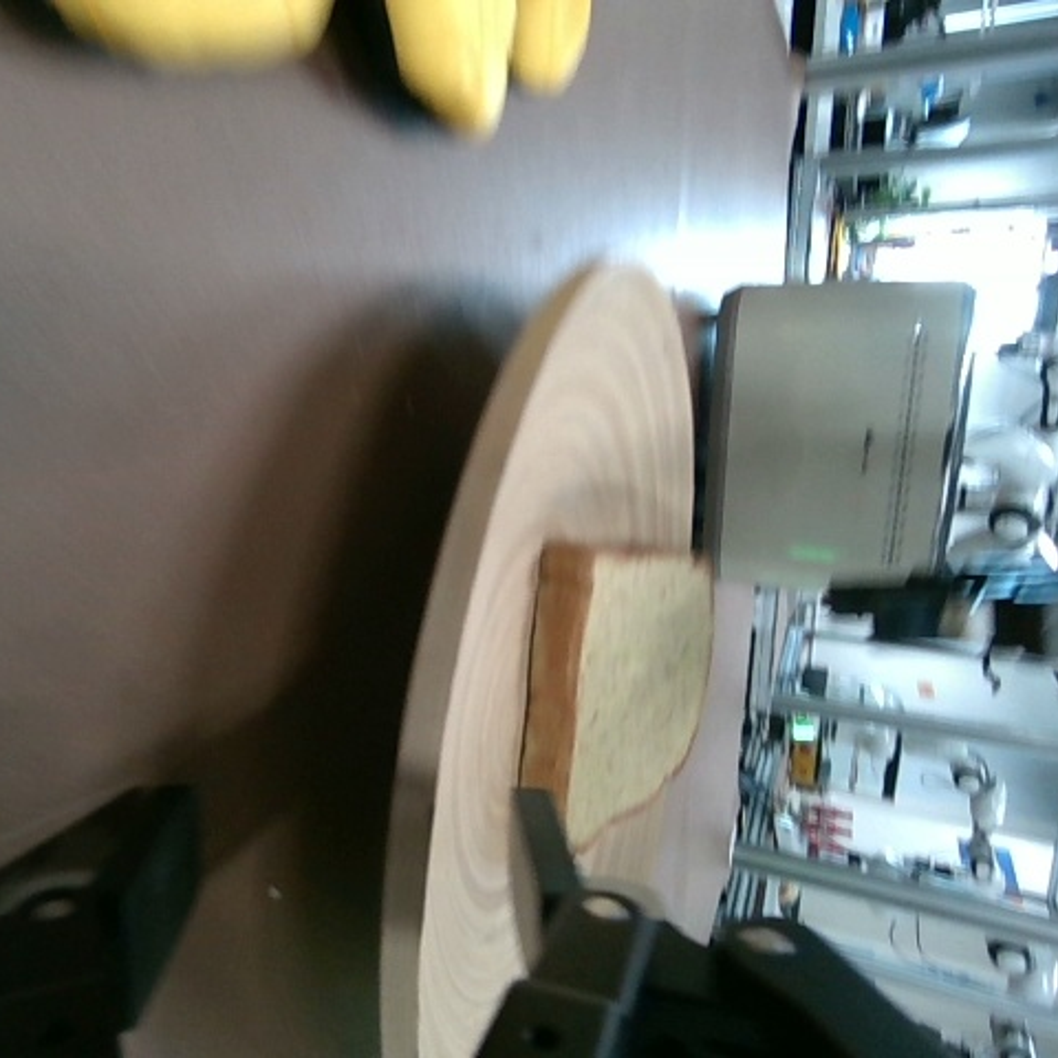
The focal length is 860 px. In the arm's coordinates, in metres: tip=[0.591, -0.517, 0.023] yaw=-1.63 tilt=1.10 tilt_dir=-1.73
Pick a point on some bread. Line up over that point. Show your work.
Bread: pixel (622, 633)
Going straight down, the gripper lands at: (233, 828)
Error right in the image ≈ 0.184 m
Error up in the image ≈ -0.004 m
Image right, in the arm's axes = (cos(yaw), sin(yaw)) = (cos(-1.63), sin(-1.63)) = (-0.059, -0.998)
Image up, in the arm's axes = (-sin(yaw), cos(yaw)) = (0.998, -0.059)
Move = error right × image right + error up × image up = 0.184 × (-0.059, -0.998) + (-0.004) × (0.998, -0.059) = (-0.015, -0.183) m
Target = tip + move = (0.591, -0.517) + (-0.015, -0.183) = (0.576, -0.700) m
Length of the move = √((-0.015)² + (-0.183)²) = 0.184 m
Lined up already (within 0.02 m)? 0.184 ≥ 0.02, so no
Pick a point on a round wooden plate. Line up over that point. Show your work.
Round wooden plate: pixel (583, 450)
Going straight down, the gripper lands at: (233, 828)
Error right in the image ≈ 0.167 m
Error up in the image ≈ 0.066 m
Image right, in the arm's axes = (cos(yaw), sin(yaw)) = (cos(-1.63), sin(-1.63)) = (-0.059, -0.998)
Image up, in the arm's axes = (-sin(yaw), cos(yaw)) = (0.998, -0.059)
Move = error right × image right + error up × image up = 0.167 × (-0.059, -0.998) + 0.066 × (0.998, -0.059) = (0.056, -0.171) m
Target = tip + move = (0.591, -0.517) + (0.056, -0.171) = (0.647, -0.688) m
Length of the move = √(0.056² + (-0.171)²) = 0.180 m
Lined up already (within 0.02 m)? 0.180 ≥ 0.02, so no
